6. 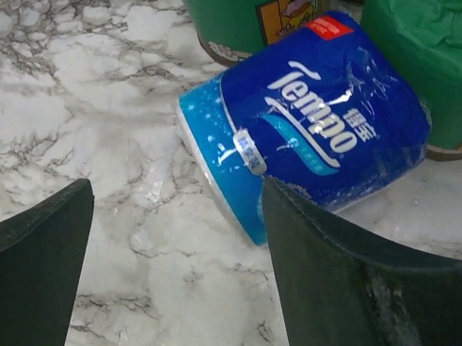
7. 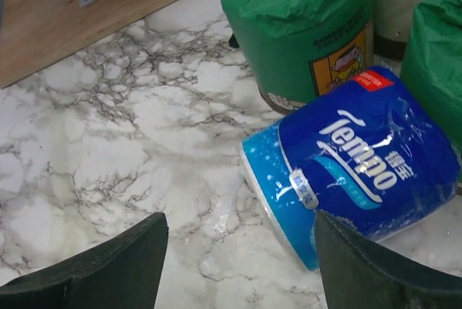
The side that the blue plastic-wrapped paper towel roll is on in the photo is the right.
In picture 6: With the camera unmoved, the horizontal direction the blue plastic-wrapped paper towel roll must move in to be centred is left.
